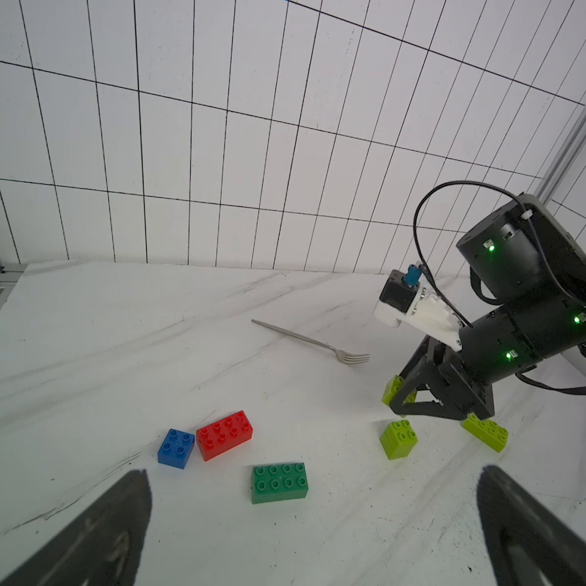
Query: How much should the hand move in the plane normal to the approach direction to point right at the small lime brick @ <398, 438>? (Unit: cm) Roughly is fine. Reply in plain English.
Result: In the gripper's own frame, pointing the fingers straight at the small lime brick @ <398, 438> calls for a shift of 12 centimeters to the right and 27 centimeters down.
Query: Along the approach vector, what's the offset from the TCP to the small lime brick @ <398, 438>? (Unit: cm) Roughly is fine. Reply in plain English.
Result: Moving straight along its axis, the tool tip reaches the level of the small lime brick @ <398, 438> after 25 centimeters.
